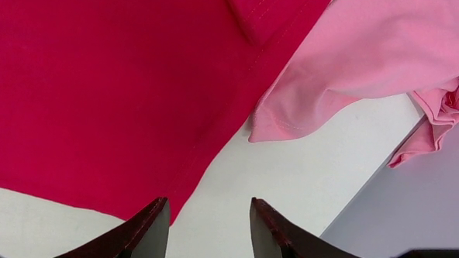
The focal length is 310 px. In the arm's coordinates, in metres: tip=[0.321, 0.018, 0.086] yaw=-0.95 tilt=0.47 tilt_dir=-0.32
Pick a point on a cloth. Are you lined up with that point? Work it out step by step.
Cloth: pixel (385, 39)
Spot straight below the gripper: (164, 130)
Offset right in the image ≈ 0.160 m
Offset up in the image ≈ 0.052 m
Image right, in the arm's axes = (cos(yaw), sin(yaw)) = (cos(-0.95), sin(-0.95)) = (0.582, -0.813)
Image up, in the arm's axes = (-sin(yaw), cos(yaw)) = (0.813, 0.582)
Move = offset right · image right + offset up · image up = 0.160 · (0.582, -0.813) + 0.052 · (0.813, 0.582) = (0.135, -0.100) m
Target = tip + move = (0.321, 0.018) + (0.135, -0.100) = (0.456, -0.082) m
Length of the move = √(0.135² + (-0.100)²) = 0.168 m
Lined up (within 0.02 m)? 0.168 ≥ 0.02, so no
